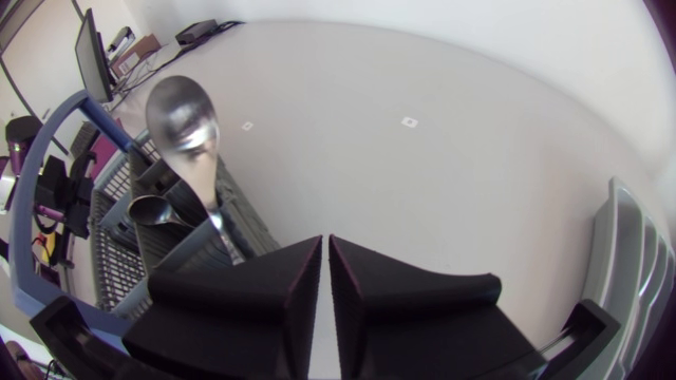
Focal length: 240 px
The range from the camera to the spot at pixel (x=529, y=175) is 21.4 centimetres.
Seen from the camera, the spot at pixel (x=487, y=227) lies at a depth of 19.9 centimetres.
Between the spot at pixel (x=512, y=163) and the spot at pixel (x=479, y=259), the one that comes first in depth is the spot at pixel (x=479, y=259).
Checking the spot at pixel (x=339, y=112) against the spot at pixel (x=213, y=55), the one with less depth is the spot at pixel (x=339, y=112).
The z-distance from the camera to the spot at pixel (x=520, y=166) is 22.4 centimetres.
In the real scene, the spot at pixel (x=339, y=112) and the spot at pixel (x=479, y=259) are separated by 25.1 centimetres, point to point.
